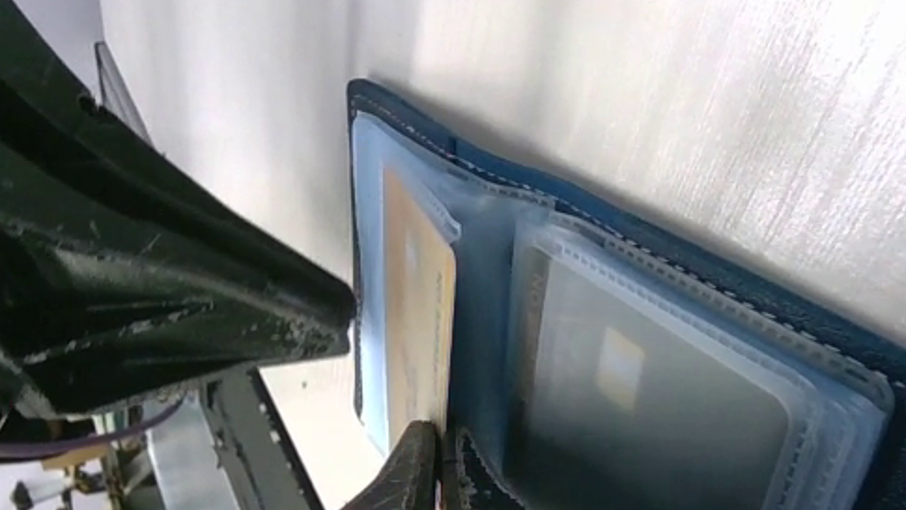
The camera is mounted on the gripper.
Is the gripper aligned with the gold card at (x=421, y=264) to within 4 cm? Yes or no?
Yes.
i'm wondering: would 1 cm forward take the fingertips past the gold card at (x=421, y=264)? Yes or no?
No.
